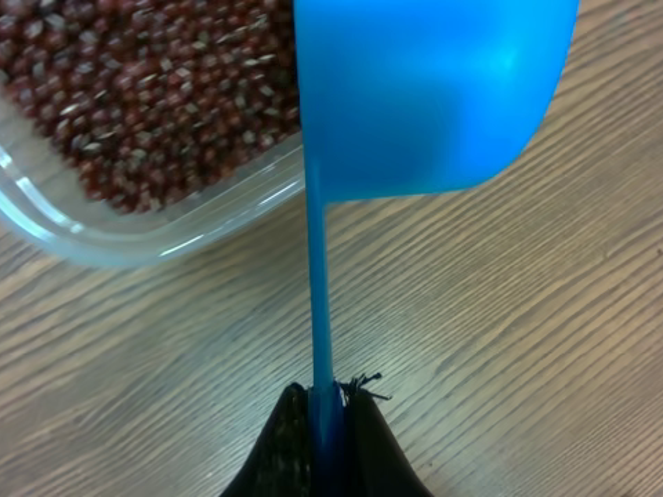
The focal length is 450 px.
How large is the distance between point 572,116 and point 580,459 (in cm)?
23.4

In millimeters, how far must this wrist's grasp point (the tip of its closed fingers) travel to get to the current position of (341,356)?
153

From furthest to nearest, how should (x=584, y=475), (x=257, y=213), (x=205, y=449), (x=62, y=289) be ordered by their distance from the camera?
(x=584, y=475) → (x=205, y=449) → (x=62, y=289) → (x=257, y=213)

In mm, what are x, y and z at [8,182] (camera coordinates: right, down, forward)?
(-94, -19, 131)

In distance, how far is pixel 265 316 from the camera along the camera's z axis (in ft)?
0.756

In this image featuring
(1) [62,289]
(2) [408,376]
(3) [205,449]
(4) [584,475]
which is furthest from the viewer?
(4) [584,475]

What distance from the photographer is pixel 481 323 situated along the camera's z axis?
26.4cm

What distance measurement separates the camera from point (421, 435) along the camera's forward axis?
0.271 m

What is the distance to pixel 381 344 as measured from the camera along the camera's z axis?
0.251m

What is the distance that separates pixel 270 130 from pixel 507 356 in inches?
7.86

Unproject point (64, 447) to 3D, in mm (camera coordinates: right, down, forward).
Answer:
(-131, 98, 220)

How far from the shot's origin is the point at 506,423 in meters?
0.285

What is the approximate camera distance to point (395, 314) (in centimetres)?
24.9

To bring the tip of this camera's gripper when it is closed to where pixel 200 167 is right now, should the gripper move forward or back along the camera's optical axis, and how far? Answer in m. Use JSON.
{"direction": "forward", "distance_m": 0.077}

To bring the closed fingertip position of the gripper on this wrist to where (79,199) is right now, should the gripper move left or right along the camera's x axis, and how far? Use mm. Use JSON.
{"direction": "left", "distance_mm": 87}

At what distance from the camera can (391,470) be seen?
6.1cm

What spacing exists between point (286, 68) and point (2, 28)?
9.3cm

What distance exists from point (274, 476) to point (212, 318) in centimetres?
17.1

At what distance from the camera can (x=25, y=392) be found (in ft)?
0.689

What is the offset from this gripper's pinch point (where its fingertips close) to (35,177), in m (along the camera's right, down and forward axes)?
(-0.094, -0.057, 0.045)

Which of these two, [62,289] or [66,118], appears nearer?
[66,118]

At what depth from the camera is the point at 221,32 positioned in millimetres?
169

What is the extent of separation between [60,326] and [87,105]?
4.19 inches

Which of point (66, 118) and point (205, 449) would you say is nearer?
point (66, 118)

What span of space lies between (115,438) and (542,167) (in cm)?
26.9

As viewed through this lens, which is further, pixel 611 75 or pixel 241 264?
pixel 611 75

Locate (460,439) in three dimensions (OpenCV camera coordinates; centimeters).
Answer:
(8.1, 12.0, 27.9)
